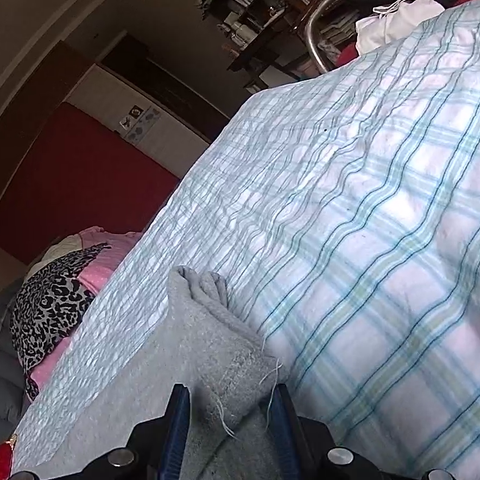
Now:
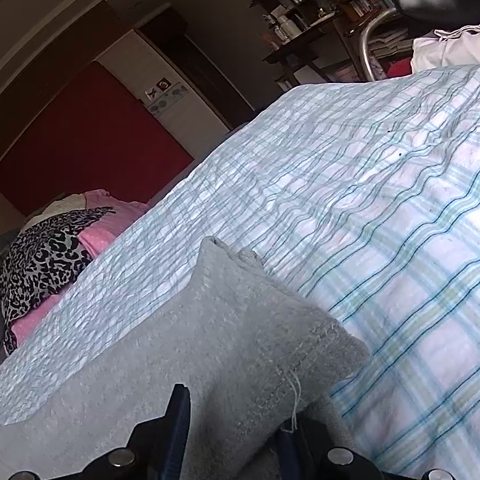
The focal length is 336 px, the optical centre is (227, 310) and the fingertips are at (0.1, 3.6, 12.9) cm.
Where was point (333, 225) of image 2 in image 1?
[274, 238]
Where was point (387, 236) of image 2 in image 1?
[309, 243]
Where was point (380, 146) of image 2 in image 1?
[318, 147]
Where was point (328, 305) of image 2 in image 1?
[262, 318]
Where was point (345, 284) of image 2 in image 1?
[275, 296]
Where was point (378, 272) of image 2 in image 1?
[302, 280]
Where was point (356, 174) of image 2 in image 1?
[299, 180]
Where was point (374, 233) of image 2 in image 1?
[301, 242]
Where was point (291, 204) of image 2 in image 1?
[248, 220]
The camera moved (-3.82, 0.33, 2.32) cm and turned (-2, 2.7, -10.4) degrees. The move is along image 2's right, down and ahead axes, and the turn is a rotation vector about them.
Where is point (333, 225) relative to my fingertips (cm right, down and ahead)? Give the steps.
In image 1: (274, 238)
Lens distortion: too large to triangulate
Estimated depth ≈ 20.8 cm
Right of the camera ≈ 7.0 cm
Down from the camera ≈ -5.6 cm
Offset = (right, down, depth) - fingertips = (7.0, -5.6, 20.8) - (0.1, 3.6, 12.9) = (6.9, -9.2, 7.9) cm
Would closing now pinch that exact spot? no
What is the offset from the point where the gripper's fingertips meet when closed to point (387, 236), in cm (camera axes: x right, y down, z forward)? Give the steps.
In image 1: (309, 243)
Lens distortion: too large to triangulate
Estimated depth ≈ 15.4 cm
Right of the camera ≈ 8.2 cm
Down from the camera ≈ -3.8 cm
Offset = (right, down, depth) - fingertips = (8.2, -3.8, 15.4) - (0.1, 3.6, 12.9) = (8.1, -7.4, 2.5) cm
Would closing now pinch that exact spot? no
